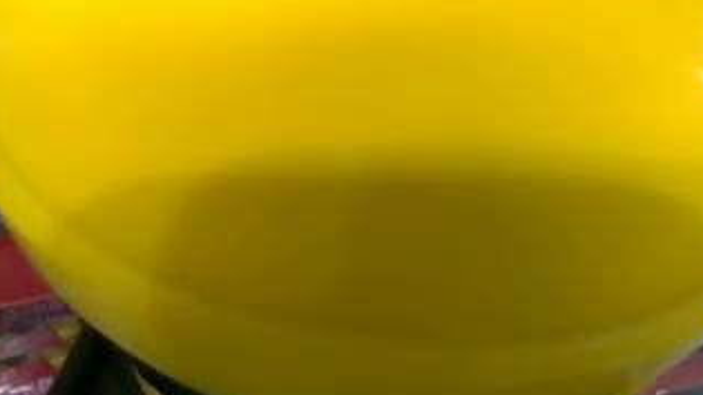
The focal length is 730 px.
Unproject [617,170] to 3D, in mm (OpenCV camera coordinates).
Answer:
(19, -2, 54)

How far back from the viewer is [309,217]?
51mm

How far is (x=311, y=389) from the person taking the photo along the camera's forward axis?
51 millimetres

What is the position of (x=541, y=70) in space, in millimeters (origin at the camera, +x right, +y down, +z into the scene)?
(13, -9, 56)

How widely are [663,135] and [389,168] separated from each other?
2.0 centimetres

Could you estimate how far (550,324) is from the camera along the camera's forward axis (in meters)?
0.051

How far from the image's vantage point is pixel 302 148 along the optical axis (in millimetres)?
52

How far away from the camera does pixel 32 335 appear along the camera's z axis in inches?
29.31

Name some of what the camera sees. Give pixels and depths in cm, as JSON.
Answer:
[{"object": "yellow-lidded can", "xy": [398, 130], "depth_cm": 5.3}]

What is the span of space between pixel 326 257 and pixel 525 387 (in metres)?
0.017

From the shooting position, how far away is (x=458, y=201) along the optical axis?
52 millimetres

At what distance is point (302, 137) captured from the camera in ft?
0.172

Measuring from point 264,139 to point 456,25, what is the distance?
17mm

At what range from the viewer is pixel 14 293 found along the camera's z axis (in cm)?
37.1
